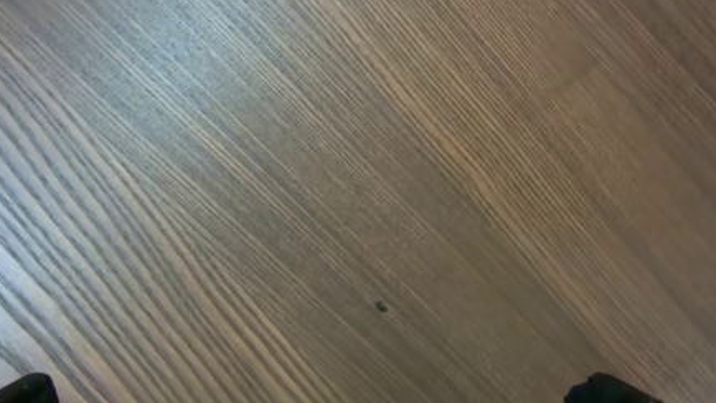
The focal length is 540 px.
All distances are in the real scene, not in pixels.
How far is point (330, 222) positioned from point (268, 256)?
0.120ft

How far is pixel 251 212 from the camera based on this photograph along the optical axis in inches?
10.56

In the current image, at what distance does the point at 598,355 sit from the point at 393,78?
7.38 inches

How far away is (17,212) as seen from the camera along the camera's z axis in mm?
251

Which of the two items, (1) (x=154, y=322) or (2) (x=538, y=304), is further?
(2) (x=538, y=304)

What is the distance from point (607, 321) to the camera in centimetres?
30.0

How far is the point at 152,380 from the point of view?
10.35 inches

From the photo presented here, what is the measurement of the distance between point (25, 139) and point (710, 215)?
0.365 metres

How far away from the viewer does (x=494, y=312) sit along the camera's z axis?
29.0 cm

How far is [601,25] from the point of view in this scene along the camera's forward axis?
0.297 meters

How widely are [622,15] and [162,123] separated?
0.250 meters

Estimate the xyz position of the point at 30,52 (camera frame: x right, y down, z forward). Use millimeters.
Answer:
(-159, -73, 250)

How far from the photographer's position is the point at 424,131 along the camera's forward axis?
0.282 meters

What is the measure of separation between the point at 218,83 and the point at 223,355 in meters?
0.138

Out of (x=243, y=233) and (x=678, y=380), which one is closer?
(x=243, y=233)

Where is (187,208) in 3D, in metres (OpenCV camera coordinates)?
(-0.086, 0.004, 0.263)

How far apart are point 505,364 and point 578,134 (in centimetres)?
12.9

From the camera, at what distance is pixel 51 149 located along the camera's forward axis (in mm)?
252

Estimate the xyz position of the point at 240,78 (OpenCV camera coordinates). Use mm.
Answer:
(-59, -61, 266)

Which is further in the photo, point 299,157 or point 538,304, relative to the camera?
point 538,304

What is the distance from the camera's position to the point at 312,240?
0.273 m
